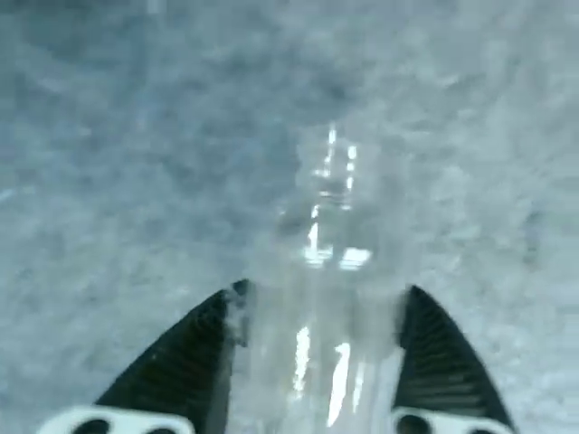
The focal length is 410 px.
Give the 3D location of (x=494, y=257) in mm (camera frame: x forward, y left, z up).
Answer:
(121, -58, -12)

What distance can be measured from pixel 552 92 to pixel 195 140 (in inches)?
3.53

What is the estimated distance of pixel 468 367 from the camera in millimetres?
88

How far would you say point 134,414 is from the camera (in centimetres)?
7.4

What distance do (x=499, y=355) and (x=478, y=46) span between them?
0.101m

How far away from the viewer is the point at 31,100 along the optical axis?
0.351ft

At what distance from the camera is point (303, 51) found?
0.319 feet

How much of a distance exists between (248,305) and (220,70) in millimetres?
63

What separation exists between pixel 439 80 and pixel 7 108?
11.2cm

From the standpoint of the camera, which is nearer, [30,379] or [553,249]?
[553,249]

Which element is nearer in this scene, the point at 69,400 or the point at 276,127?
the point at 276,127

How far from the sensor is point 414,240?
0.394 ft

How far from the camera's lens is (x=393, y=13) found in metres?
0.092

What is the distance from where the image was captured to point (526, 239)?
0.118 meters

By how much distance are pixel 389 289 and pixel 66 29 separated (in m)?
0.109

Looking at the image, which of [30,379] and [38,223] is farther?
[30,379]

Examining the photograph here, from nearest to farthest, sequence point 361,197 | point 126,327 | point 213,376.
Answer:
point 213,376
point 361,197
point 126,327

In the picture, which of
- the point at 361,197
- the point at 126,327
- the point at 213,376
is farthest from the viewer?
the point at 126,327

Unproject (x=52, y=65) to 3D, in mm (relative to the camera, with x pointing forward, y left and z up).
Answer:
(102, 62, 38)

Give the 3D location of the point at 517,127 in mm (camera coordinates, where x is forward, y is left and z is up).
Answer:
(103, -54, 22)

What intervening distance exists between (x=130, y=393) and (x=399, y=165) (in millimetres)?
82

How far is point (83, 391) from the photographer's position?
0.524 feet

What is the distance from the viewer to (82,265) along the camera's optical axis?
131mm
